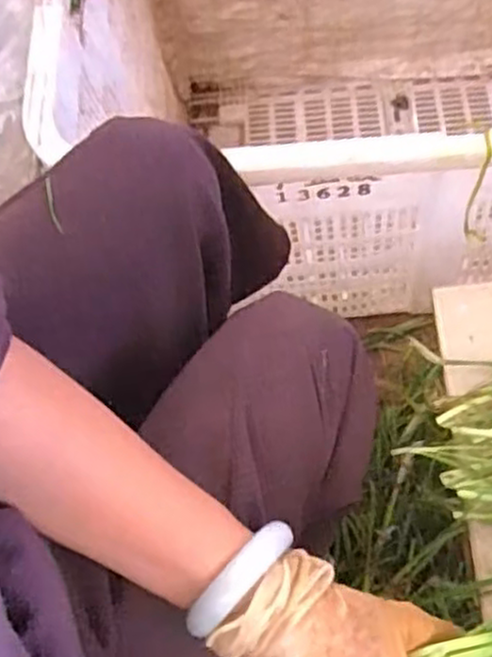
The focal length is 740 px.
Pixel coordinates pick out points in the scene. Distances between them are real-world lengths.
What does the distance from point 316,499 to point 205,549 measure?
0.391ft

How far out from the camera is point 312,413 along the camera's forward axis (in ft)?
1.437

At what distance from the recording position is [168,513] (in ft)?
1.122

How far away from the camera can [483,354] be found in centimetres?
57.9

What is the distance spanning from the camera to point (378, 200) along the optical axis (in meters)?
0.635

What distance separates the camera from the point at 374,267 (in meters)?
0.746

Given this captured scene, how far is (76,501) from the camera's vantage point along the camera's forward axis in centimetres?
33.9

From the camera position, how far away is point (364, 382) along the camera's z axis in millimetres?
444

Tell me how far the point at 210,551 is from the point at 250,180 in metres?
0.315

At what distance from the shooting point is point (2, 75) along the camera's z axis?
79.0 cm

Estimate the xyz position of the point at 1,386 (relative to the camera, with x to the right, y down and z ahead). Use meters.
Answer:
(-0.105, 0.027, 0.339)

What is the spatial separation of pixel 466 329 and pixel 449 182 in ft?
0.416

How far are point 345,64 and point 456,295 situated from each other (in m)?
0.558

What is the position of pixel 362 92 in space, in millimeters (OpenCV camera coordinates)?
(171, -332, 1050)

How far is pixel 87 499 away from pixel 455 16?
0.893 metres

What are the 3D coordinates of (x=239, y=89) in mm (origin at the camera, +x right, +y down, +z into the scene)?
(-2, -337, 1071)

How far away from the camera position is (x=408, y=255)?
28.59 inches

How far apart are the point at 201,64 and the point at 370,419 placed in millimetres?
733
